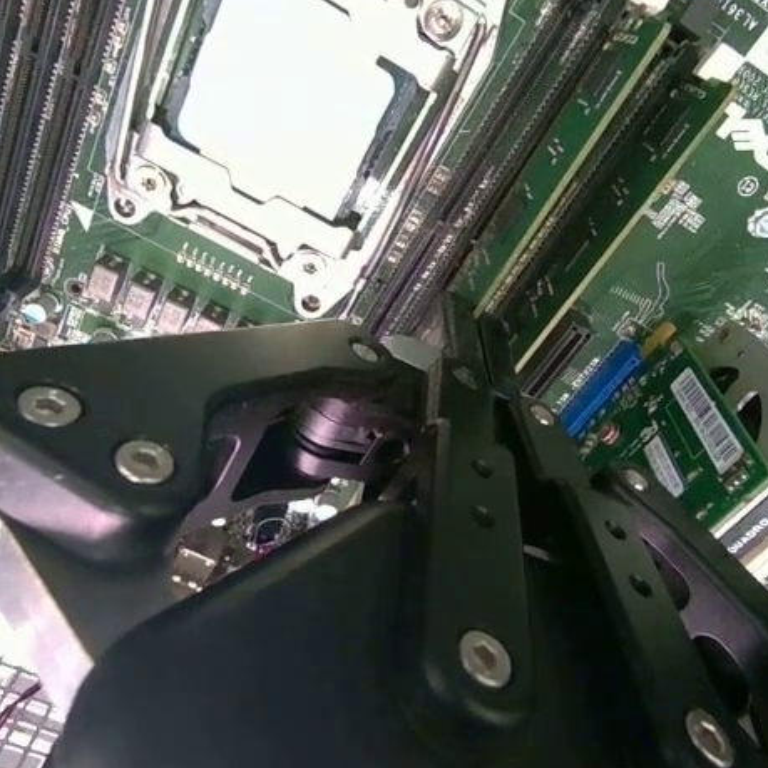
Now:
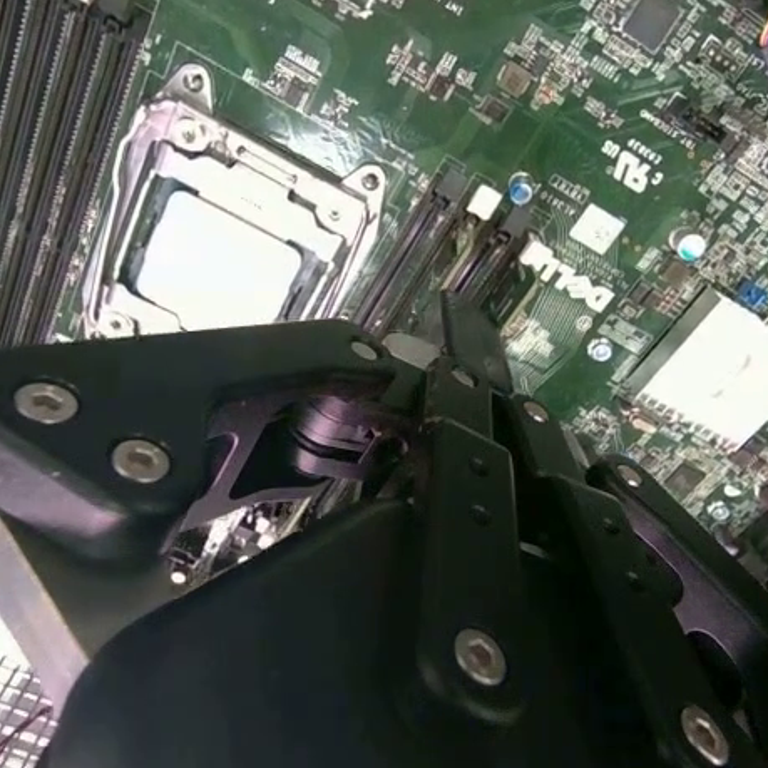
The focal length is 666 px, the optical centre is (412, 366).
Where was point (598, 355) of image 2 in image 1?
[761, 231]
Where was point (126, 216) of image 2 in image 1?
[164, 31]
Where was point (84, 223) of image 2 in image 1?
[109, 42]
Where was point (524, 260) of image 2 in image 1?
[705, 72]
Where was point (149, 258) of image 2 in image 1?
[194, 86]
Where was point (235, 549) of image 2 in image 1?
hidden
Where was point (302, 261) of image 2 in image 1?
[395, 89]
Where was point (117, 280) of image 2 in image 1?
[152, 121]
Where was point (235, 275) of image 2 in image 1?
[305, 110]
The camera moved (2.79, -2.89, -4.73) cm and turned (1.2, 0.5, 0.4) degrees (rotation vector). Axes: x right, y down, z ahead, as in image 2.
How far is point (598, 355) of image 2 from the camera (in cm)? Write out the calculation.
In image 1: (761, 231)
Lens distortion: small
Corrected for the turn = (761, 231) rotated by (-1.2, -0.5, -0.4) degrees = (751, 244)
Shift in x = 751 - 598 = 153 px
Pixels from centre = 751 - 412 = 339 px
Depth = (focal length * move right - pixels from centre * move ahead) / shift = (666 * 2.79 - 339 * (-4.73)) / 153 = (1858.14 - (-1603.47)) / 153 = 3461.61 / 153 = 22.6 cm
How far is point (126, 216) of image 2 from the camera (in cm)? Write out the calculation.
In image 1: (164, 31)
Lens distortion: small
Corrected for the turn = (164, 31) rotated by (-1.2, -0.5, -0.4) degrees = (158, 49)
Shift in y = 49 - 216 = -167 px
Pixels from centre = 49 - 366 = -317 px
Depth = (focal length * move down - pixels from centre * move ahead) / shift = (666 * (-2.89) - (-317) * (-4.73)) / (-167) = (-1924.74 - 1499.41) / (-167) = -3424.15 / (-167) = 20.5 cm
